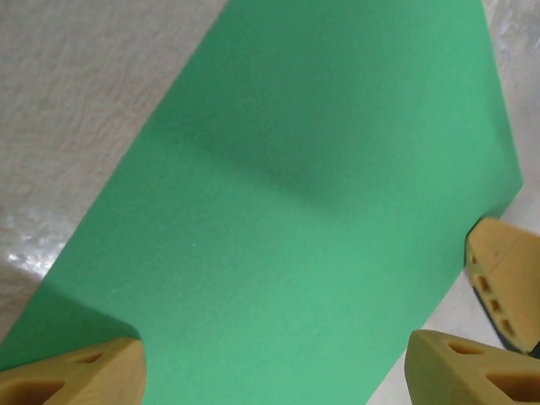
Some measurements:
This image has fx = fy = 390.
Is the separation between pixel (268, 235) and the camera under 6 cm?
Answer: no
